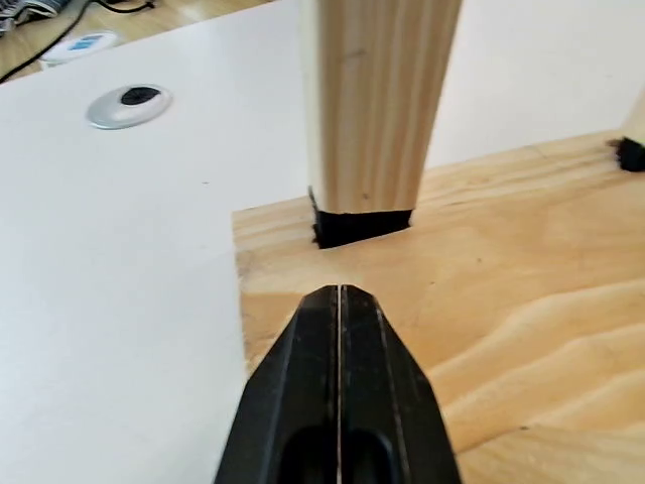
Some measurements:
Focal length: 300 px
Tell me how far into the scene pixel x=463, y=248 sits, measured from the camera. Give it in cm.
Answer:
~12.9 cm
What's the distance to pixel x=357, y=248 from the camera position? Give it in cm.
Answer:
~13.1 cm
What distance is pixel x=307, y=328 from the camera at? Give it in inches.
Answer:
~2.9 in
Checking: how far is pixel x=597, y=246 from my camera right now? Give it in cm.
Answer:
~13.0 cm
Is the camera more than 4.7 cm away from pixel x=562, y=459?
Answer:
yep
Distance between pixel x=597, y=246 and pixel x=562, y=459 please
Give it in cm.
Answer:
~8.9 cm
